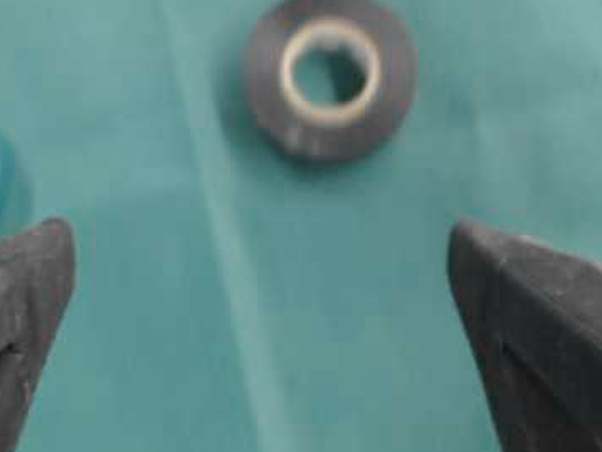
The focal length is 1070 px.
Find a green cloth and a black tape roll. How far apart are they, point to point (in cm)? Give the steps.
Green cloth: pixel (259, 394), depth ≈ 40.9 cm
Black tape roll: pixel (348, 22), depth ≈ 41.3 cm
Offset in the image plane ≈ 14.7 cm
Depth offset = 41.3 − 40.9 = 0.4 cm
Straight-line distance = √(offset in the image plane² + depth offset²) = √(14.7² + 0.4²) = 14.7 cm
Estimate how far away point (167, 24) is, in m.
0.435
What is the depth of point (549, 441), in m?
0.132
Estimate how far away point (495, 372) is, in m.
0.144
